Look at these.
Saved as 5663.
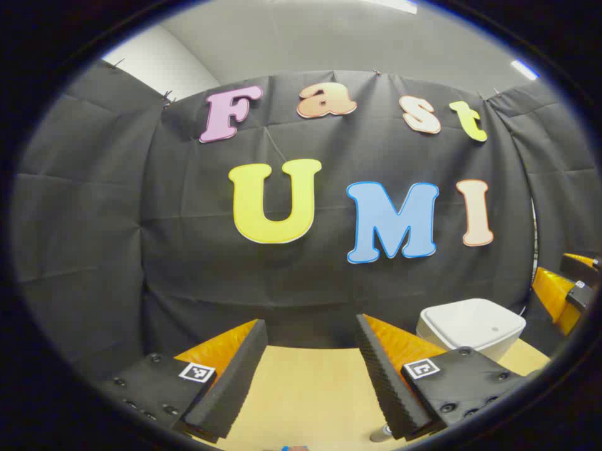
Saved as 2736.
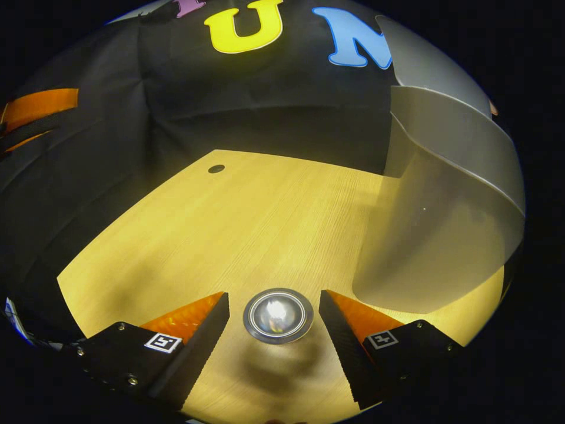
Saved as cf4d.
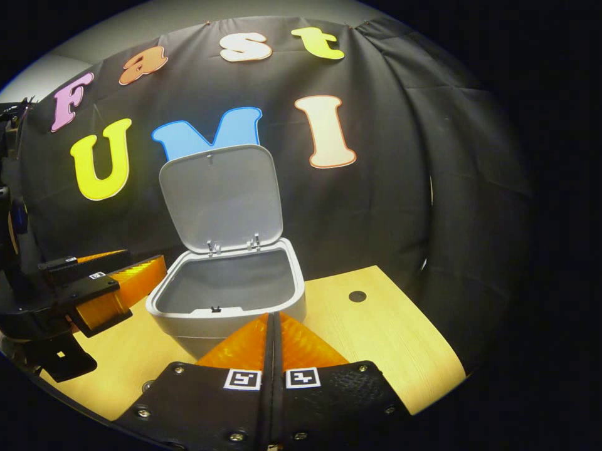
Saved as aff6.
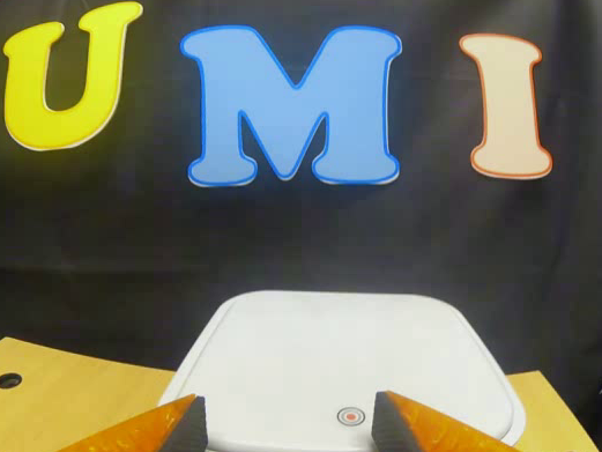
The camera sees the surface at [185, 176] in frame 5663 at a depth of 0.655 metres.
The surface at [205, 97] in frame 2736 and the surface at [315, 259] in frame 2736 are 0.683 metres apart.
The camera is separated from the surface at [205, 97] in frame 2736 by 0.517 metres.
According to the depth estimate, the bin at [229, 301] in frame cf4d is 0.395 metres from the camera.
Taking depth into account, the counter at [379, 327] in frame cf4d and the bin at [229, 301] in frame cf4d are 0.394 metres apart.
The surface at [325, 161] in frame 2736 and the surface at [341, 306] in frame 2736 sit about 0.560 metres from each other.
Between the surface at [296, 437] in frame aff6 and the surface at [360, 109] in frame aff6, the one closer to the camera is the surface at [296, 437] in frame aff6.
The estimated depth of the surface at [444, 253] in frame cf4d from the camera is 0.666 metres.
